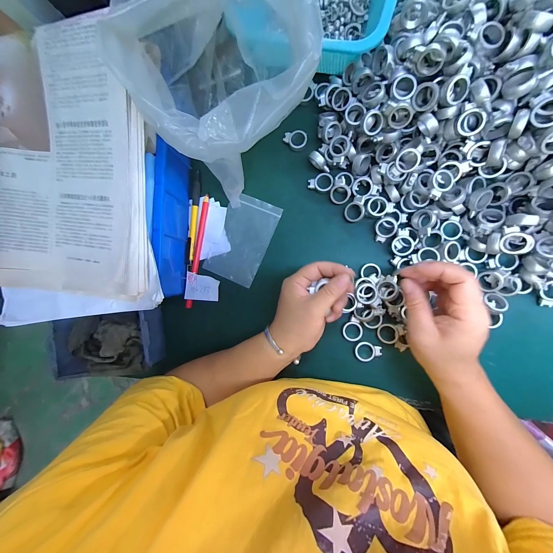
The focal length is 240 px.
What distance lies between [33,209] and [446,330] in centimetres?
45.7

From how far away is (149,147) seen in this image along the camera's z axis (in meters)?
0.269

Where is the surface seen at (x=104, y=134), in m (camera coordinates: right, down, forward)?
(-0.178, -0.147, 0.247)

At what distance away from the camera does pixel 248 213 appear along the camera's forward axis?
0.350 meters

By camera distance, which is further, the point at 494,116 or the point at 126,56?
the point at 494,116

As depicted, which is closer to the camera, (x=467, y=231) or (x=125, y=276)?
(x=125, y=276)

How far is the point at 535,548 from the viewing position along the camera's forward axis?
0.614 ft

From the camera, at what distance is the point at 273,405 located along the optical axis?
234mm

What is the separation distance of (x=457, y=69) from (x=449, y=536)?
405mm

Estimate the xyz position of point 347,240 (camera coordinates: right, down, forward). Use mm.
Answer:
(98, -49, 328)

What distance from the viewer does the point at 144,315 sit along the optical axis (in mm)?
320

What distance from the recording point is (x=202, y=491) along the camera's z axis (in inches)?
5.94

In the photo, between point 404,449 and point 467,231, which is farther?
point 467,231

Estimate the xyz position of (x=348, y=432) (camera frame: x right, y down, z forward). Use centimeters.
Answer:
(6.8, 14.7, 22.5)

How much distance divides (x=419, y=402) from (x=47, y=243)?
0.504 m

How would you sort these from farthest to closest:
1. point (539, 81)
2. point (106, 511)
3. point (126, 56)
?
point (539, 81) > point (126, 56) > point (106, 511)

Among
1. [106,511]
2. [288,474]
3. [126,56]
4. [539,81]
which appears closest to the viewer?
[106,511]

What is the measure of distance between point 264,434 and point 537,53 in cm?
43.1

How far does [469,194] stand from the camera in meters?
0.284

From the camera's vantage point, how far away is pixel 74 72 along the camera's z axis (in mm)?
237

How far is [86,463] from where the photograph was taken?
0.158 m

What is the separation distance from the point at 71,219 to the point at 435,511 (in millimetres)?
434

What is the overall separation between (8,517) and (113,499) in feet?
0.159
